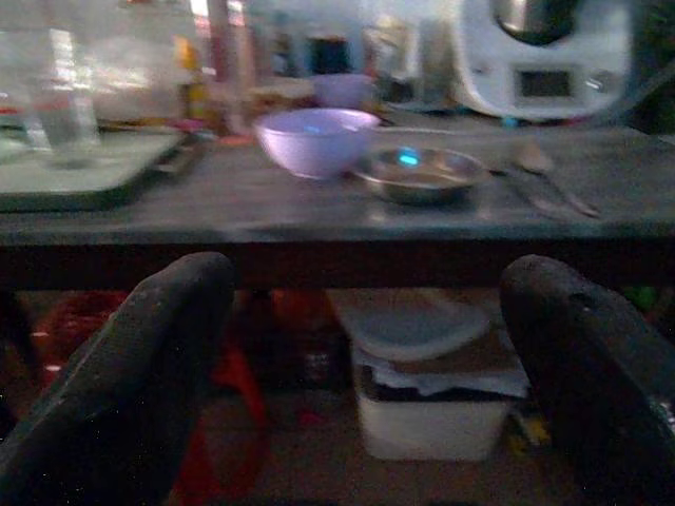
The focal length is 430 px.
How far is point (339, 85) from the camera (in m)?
0.800
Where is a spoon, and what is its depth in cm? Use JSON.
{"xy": [533, 160], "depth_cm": 57.2}
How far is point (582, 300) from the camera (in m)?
0.075
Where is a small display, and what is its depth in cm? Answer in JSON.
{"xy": [552, 83], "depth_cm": 73.4}
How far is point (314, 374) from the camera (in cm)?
104.9
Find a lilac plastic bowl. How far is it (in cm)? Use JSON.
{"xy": [314, 142], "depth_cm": 45.7}
